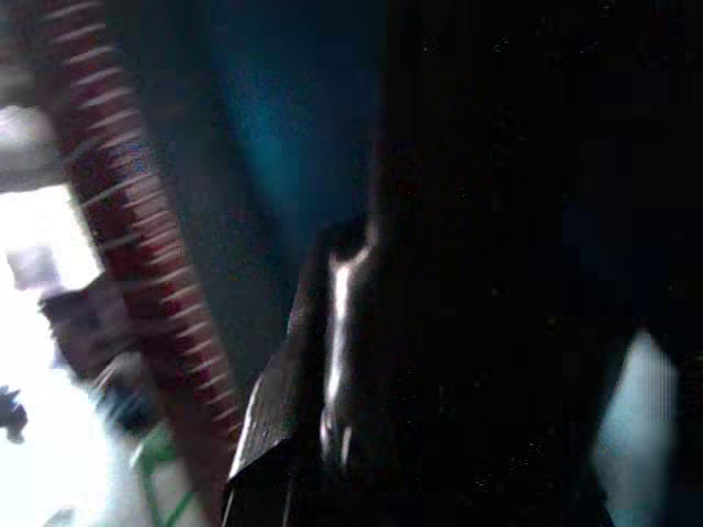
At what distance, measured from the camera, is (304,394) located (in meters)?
0.063

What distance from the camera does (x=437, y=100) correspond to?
0.071m

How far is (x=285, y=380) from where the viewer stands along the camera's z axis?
66 millimetres
